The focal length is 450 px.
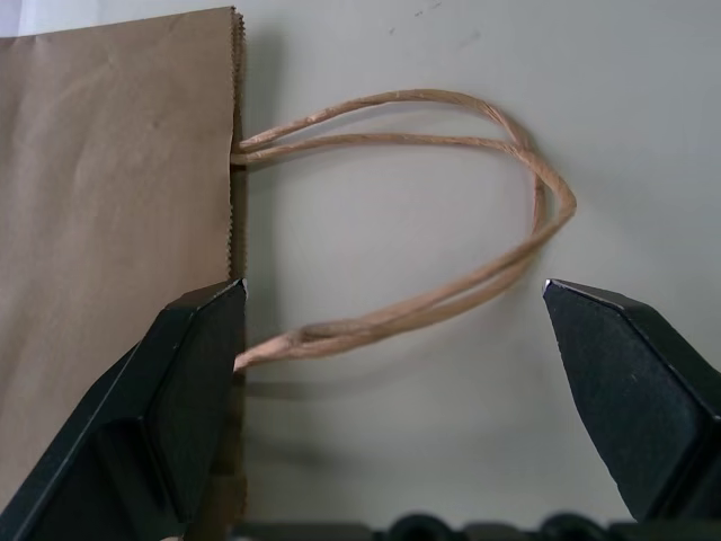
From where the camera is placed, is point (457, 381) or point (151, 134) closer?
point (457, 381)

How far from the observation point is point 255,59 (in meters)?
0.15

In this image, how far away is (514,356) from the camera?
101mm

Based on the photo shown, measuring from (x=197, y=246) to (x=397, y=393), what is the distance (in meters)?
0.07

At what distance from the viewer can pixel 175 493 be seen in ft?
0.22

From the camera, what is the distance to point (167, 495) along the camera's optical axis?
0.07m

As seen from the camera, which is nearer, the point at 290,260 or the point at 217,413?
the point at 217,413

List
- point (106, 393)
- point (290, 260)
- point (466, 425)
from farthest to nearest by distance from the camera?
point (290, 260) → point (466, 425) → point (106, 393)

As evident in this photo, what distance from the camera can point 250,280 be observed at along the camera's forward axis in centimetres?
12.8

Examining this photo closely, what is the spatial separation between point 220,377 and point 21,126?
135 mm

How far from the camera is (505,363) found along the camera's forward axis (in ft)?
0.33

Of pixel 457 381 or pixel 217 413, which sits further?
pixel 457 381

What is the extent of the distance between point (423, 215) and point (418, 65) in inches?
1.98

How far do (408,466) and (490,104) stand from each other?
99 millimetres

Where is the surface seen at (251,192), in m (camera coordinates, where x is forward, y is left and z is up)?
(0.138, 0.034, 0.026)

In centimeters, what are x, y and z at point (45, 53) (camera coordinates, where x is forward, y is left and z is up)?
(15.8, 11.6, 8.1)

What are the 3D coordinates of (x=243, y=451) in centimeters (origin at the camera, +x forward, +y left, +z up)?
(11.3, 3.0, -4.6)

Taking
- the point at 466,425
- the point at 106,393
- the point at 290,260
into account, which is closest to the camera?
the point at 106,393

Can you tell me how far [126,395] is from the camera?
0.202 ft

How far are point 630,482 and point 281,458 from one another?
76 mm

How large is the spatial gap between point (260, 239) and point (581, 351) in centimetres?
9.0

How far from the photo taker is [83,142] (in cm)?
14.4

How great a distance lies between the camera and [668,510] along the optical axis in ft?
0.21
